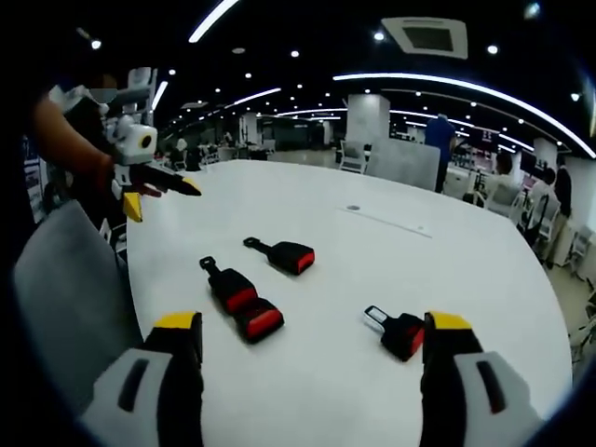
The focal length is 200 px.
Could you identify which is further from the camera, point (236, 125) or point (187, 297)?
point (236, 125)

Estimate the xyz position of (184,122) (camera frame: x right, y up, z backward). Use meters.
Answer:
(-3.850, 3.414, -4.808)

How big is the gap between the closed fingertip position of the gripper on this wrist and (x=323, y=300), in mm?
140

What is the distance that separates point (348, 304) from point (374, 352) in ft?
0.27

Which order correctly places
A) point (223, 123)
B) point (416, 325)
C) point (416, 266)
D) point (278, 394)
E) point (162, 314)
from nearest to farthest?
point (278, 394), point (416, 325), point (162, 314), point (416, 266), point (223, 123)

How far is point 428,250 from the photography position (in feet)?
1.21

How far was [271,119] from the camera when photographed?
5.63 m

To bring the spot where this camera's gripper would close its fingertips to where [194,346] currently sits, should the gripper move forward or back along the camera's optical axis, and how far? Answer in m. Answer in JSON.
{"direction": "back", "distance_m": 0.051}

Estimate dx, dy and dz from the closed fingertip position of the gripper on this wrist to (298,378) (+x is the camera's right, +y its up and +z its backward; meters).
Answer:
(-0.010, -0.089, -0.029)

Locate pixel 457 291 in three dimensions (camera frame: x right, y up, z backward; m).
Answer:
(0.265, -0.108, -0.250)

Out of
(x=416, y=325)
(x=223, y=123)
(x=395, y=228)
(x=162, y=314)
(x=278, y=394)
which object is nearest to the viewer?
(x=278, y=394)

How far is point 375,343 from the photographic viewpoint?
19.1 centimetres

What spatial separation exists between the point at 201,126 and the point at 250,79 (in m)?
2.44

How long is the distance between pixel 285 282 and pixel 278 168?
3.448 ft

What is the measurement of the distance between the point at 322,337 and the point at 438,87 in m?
5.28

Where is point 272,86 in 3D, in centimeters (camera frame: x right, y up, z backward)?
(-88.0, 393.0, -435.5)

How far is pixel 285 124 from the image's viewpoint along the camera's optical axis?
569.3cm

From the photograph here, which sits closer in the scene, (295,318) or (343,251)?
(295,318)

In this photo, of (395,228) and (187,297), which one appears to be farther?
(395,228)

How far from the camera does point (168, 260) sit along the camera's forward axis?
1.043 feet

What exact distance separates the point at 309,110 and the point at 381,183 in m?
5.83

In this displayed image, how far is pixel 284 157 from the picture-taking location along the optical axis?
5488 millimetres

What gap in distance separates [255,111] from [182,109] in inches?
97.92

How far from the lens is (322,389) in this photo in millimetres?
143

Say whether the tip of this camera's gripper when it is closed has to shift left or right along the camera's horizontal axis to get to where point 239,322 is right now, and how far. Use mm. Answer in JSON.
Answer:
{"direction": "left", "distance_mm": 75}

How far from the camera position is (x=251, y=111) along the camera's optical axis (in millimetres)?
5544

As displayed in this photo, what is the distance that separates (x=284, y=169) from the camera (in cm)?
117.2
